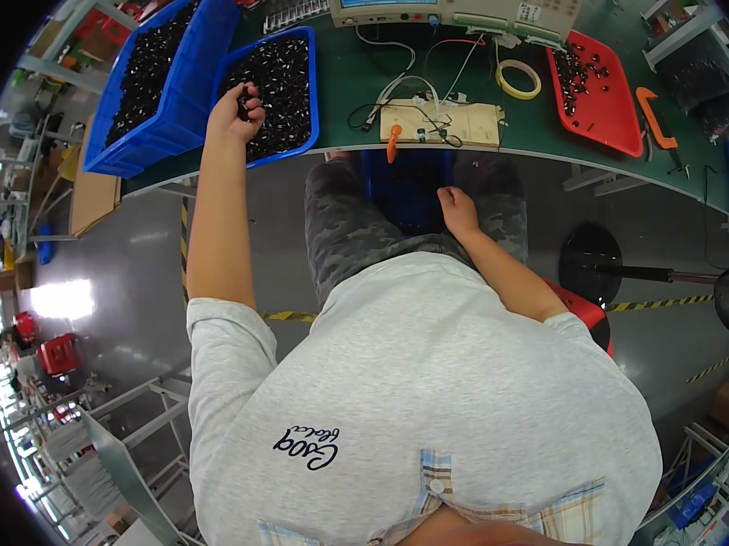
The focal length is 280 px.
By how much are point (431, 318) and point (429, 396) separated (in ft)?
0.414

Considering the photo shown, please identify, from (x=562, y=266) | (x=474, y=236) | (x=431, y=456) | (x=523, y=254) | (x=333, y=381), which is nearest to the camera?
(x=431, y=456)

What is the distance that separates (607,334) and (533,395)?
2.262 ft

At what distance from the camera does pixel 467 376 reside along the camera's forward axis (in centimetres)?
24.7

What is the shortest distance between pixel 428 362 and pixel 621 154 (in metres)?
0.638

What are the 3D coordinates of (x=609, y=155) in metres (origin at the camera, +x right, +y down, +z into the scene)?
(0.541, -0.271, 0.402)

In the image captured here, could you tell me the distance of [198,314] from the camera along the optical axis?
0.298 metres

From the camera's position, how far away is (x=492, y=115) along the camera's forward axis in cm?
38.8

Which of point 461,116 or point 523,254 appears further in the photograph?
point 523,254

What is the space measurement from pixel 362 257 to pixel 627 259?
141.7 centimetres

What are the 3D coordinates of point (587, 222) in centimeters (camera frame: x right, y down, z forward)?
(108.3, -25.5, 103.3)

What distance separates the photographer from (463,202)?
557 mm

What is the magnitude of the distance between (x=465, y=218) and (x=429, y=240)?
0.089 meters

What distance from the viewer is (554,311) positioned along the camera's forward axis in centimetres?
34.9

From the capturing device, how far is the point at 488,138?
392 millimetres

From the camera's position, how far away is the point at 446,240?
22.74 inches

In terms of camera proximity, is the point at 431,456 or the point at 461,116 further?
the point at 461,116

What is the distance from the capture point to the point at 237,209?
0.338m

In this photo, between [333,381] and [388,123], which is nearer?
[333,381]

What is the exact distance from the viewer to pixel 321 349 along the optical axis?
29.7cm

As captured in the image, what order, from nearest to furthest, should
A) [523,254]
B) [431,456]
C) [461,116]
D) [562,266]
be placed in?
[431,456] < [461,116] < [523,254] < [562,266]

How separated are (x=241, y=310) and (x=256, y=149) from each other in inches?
11.70

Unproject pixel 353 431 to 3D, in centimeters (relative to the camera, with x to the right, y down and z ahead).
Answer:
(-1.1, 13.5, 21.0)
